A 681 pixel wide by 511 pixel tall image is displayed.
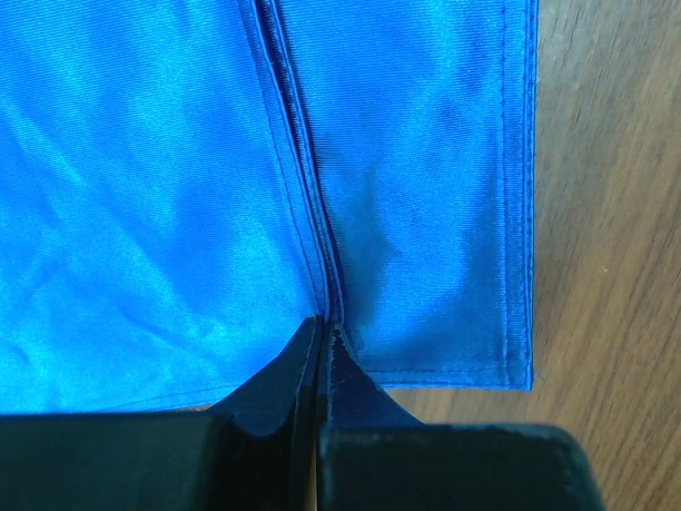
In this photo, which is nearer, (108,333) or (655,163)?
(655,163)

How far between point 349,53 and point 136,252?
98 millimetres

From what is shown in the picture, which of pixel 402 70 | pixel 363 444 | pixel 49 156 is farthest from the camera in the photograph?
pixel 49 156

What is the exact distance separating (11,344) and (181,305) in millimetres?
86

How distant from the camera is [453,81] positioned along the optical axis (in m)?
0.12

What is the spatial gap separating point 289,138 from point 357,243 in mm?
39

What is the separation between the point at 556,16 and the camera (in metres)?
0.11

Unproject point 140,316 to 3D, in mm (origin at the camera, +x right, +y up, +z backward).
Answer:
(-76, -23, -165)

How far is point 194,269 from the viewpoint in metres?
0.15

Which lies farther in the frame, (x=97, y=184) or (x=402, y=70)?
(x=97, y=184)

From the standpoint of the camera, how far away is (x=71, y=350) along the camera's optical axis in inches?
7.02

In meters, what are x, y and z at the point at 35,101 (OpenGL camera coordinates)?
(-0.095, 0.048, -0.136)

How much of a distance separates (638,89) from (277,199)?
0.349 ft

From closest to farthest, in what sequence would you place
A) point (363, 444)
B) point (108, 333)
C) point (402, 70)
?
point (363, 444) → point (402, 70) → point (108, 333)

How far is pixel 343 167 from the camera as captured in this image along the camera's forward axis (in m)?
0.13

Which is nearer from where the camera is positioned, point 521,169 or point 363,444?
point 363,444

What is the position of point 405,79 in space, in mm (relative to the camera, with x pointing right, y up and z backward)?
(18, 48, -118)

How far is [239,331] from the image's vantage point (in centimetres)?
16.1

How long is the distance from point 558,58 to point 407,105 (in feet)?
0.14

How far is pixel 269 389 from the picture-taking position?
0.283 ft

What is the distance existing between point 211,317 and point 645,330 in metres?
0.15

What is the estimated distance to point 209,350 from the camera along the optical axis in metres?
0.17

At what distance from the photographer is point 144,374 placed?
0.581 ft
